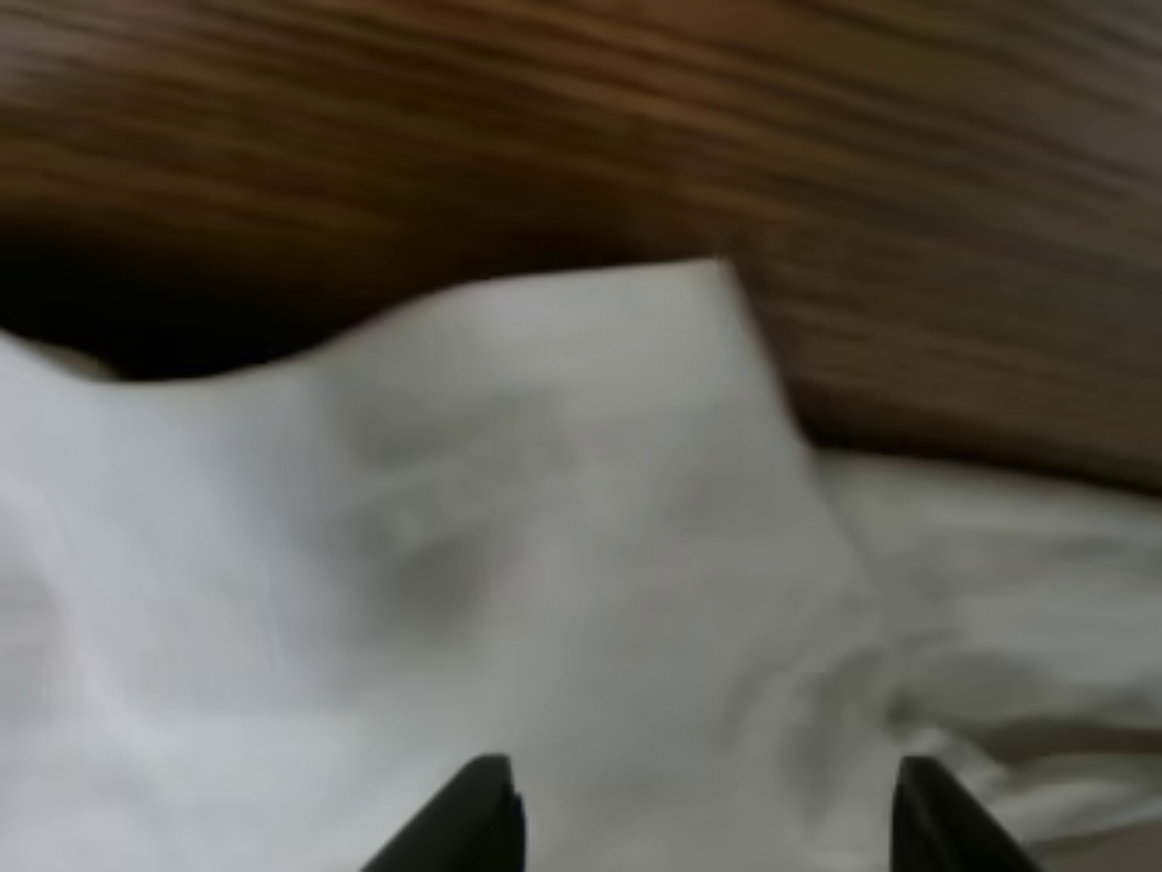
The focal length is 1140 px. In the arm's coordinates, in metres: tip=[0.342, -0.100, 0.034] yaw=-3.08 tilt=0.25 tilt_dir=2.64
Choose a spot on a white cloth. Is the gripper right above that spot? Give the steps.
White cloth: at (64, 646)
Going straight down, the gripper lands at: (634, 517)
Offset right in the picture ≈ -0.064 m
Offset up in the picture ≈ -0.010 m
Picture right, in the arm's axes = (cos(yaw), sin(yaw)) = (cos(-3.08), sin(-3.08)) = (-0.998, -0.062)
Picture up, in the arm's axes = (-sin(yaw), cos(yaw)) = (0.062, -0.998)
Move = offset right × picture right + offset up × picture up = -0.064 × (-0.998, -0.062) + (-0.010) × (0.062, -0.998) = (0.063, 0.014) m
Goal = tip + move = (0.342, -0.100) + (0.063, 0.014) = (0.405, -0.086) m
Distance to move = √(0.063² + 0.014²) = 0.065 m
Lined up (within 0.02 m)? 0.065 ≥ 0.02, so no
